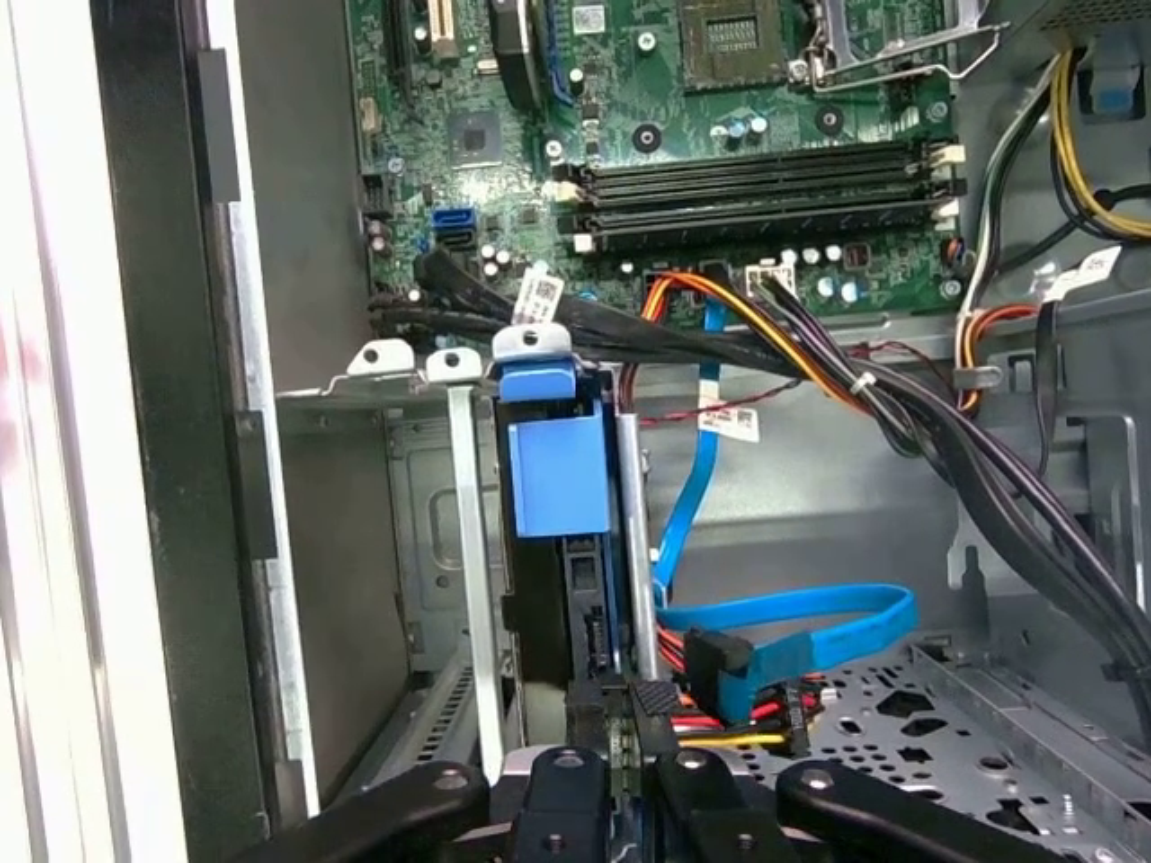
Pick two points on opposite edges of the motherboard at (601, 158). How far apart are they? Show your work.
Real span ≈ 23.9 cm
Endpoints: (360, 158), (961, 158)
Apparent span = 961 - 360 = 601 px
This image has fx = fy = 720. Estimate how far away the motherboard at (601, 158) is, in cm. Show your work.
Distance from the camera = focal length × real span / apparent span = 720 × 23.9 / 601 = 28.6 cm
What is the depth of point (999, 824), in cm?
19.1
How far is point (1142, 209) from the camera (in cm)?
29.6
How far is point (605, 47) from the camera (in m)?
0.293
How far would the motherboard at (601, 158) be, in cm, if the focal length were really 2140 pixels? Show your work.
Distance from the camera = focal length × real span / apparent span = 2140 × 23.9 / 601 = 85.1 cm
